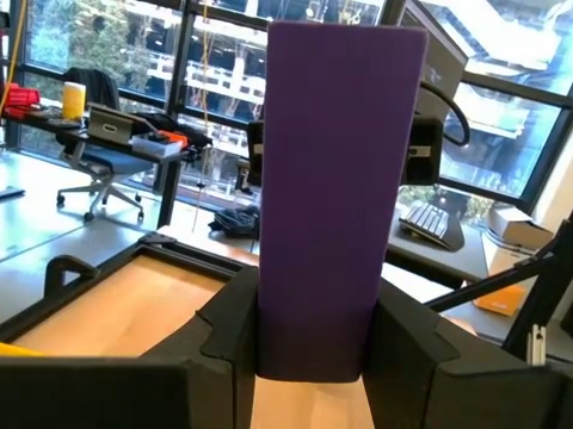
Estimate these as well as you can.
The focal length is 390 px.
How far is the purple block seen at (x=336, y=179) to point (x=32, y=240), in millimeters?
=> Straight line: 2844 millimeters.
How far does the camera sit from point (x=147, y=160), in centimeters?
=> I'd say 197.9 centimeters.
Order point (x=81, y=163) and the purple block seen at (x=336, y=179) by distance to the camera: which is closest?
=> the purple block seen at (x=336, y=179)
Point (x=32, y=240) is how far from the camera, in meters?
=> Roughly 2.395 meters from the viewpoint.
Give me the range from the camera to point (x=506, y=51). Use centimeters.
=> Roughly 314.3 centimeters.
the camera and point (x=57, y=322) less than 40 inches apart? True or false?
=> true
